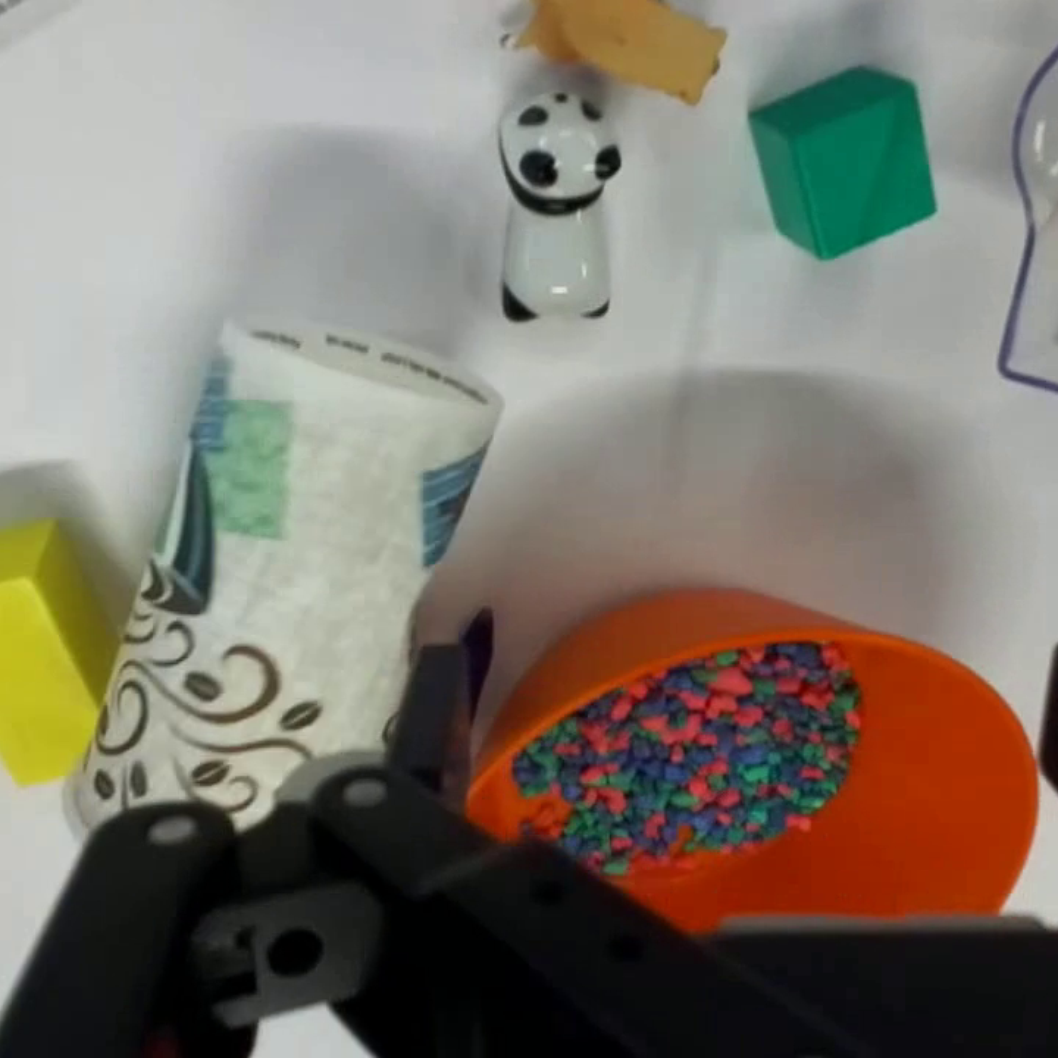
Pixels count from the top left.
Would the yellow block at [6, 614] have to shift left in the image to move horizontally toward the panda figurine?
no
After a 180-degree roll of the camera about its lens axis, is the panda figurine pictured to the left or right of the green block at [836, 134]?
right
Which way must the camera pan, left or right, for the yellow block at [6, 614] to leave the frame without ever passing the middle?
right
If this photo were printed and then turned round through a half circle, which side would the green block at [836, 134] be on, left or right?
left
